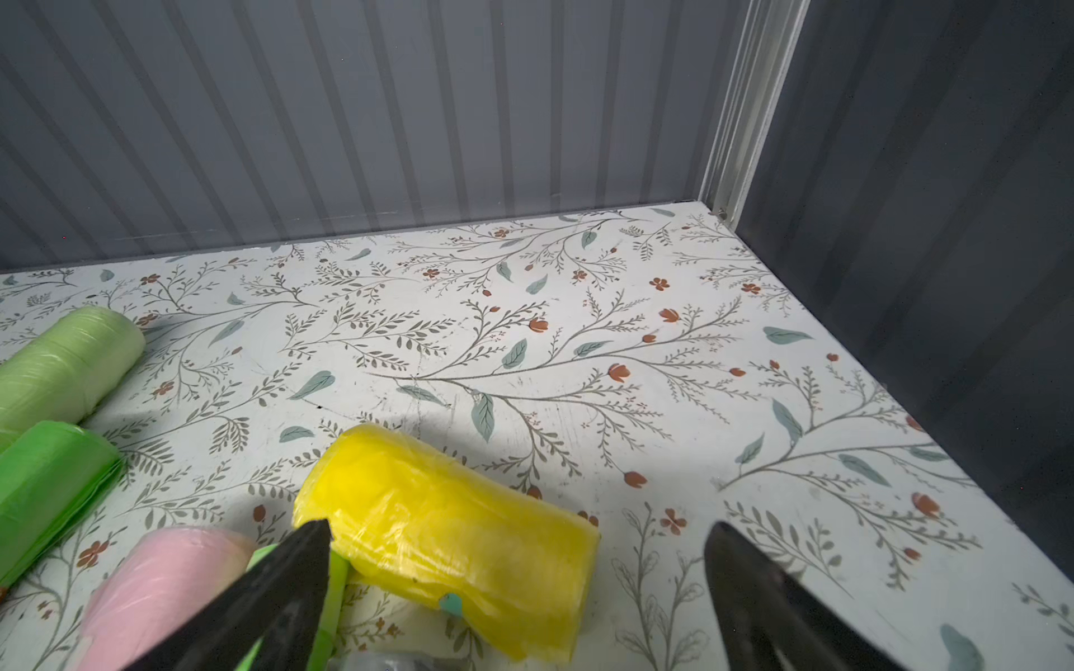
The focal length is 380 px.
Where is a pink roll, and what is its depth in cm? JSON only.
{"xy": [184, 562], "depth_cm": 15.0}
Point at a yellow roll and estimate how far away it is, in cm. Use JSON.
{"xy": [442, 537], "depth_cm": 15.3}
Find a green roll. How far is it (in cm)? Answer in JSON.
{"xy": [91, 369], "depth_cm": 25.5}
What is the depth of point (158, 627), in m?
0.136
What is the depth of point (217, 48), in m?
0.340
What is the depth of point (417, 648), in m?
0.163
